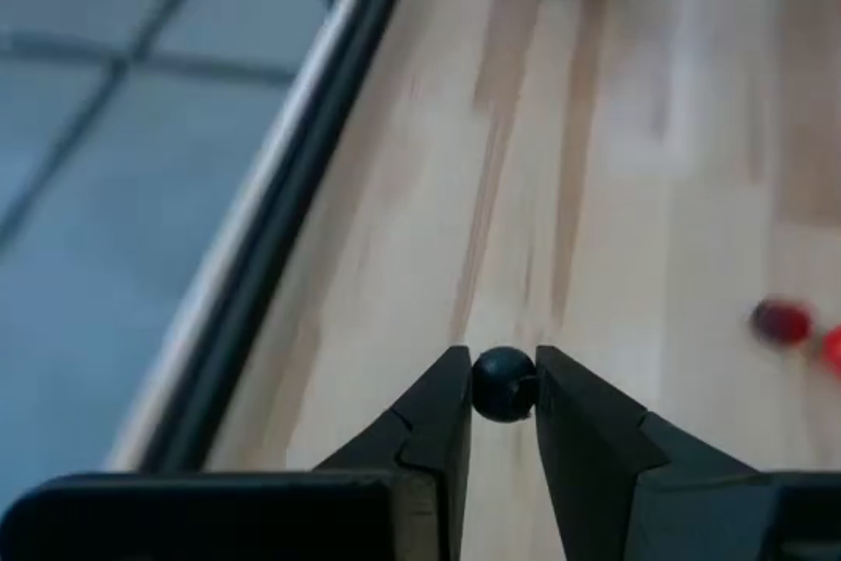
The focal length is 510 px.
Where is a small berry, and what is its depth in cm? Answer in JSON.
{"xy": [503, 384], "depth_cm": 9.5}
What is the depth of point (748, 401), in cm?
21.5
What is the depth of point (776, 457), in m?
0.205
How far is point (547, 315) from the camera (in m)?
0.237
